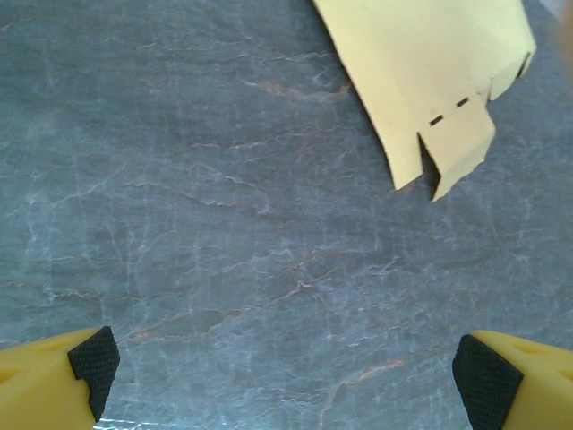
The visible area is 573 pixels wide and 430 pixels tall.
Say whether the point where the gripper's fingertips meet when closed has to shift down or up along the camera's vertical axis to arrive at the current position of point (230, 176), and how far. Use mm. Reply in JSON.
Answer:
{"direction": "up", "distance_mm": 64}

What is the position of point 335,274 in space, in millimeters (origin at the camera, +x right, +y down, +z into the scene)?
(46, 51, 304)

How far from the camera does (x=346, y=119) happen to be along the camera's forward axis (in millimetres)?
322

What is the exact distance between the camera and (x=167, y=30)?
255mm

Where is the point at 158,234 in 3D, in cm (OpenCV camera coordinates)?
(-8.5, 1.3, 24.1)

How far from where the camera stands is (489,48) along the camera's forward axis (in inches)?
15.18

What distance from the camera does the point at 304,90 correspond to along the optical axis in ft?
1.00

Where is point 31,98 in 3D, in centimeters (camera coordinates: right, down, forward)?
(-15.3, -7.2, 21.4)

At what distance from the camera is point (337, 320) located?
11.86 inches

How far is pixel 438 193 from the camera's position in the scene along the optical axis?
14.23 inches

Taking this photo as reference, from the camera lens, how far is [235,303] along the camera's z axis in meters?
0.26

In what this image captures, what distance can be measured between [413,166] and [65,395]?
0.33m

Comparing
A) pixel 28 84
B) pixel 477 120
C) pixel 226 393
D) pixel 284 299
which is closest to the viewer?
pixel 28 84

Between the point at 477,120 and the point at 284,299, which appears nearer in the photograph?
the point at 284,299

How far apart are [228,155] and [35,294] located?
0.15m

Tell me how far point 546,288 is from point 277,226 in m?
0.39

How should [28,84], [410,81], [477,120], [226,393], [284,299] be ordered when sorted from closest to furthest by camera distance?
[28,84]
[226,393]
[284,299]
[410,81]
[477,120]

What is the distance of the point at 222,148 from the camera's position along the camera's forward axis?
267 mm

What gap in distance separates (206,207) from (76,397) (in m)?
0.19

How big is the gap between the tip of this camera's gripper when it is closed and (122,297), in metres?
0.17

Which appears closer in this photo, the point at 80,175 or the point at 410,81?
the point at 80,175

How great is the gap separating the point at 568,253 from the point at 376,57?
1.317ft

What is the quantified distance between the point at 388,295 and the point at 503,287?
0.18m

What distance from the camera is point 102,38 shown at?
234 mm

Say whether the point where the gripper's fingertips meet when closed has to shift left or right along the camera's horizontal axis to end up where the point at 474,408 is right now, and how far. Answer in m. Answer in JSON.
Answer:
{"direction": "right", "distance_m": 0.046}

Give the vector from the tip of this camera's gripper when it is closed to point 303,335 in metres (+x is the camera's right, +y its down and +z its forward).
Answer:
(0.016, 0.062, 0.192)

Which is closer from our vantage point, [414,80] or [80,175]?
[80,175]
